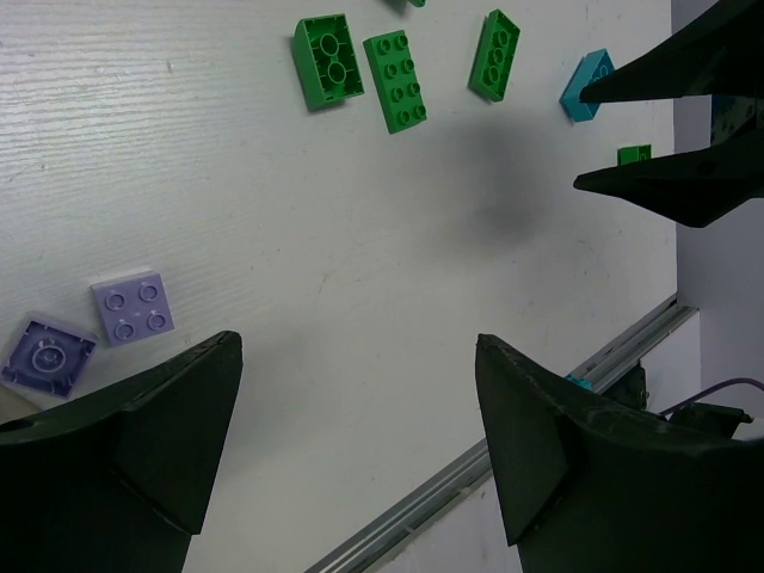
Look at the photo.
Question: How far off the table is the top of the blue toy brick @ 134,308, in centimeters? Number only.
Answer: 2.1

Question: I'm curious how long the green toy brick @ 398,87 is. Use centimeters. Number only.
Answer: 6.2

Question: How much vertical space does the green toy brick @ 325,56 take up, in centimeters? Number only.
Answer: 2.3

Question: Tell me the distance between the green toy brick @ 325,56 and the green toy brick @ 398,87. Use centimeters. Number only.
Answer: 6.3

